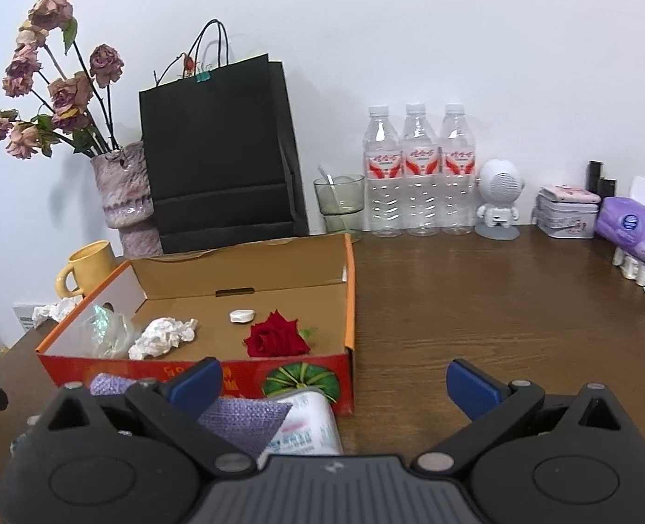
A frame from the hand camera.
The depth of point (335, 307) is 16 inches.
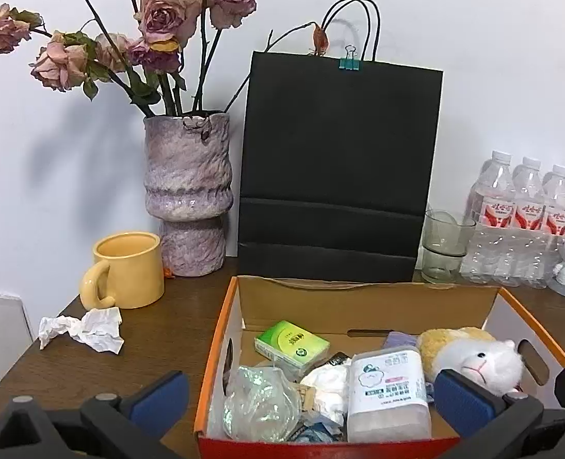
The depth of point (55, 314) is 31 inches.
